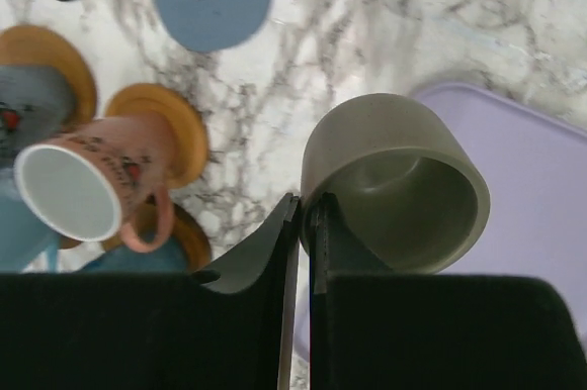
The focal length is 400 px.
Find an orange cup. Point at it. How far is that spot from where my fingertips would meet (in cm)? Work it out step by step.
Where the fingertips would meet: at (308, 202), depth ≈ 14.9 cm
Orange cup: at (84, 180), depth ≈ 26.7 cm
Forward = object depth - fingertip depth = 26.7 - 14.9 = 11.8 cm
Right of the fingertips ≈ -15.8 cm
Down from the fingertips ≈ 0.0 cm
Total distance = √(forward² + right² + down²) = √(11.8² + (-15.8)² + 0.0²) = 19.7 cm
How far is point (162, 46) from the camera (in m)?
0.286
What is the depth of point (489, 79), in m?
0.251
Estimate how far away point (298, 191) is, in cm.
31.7
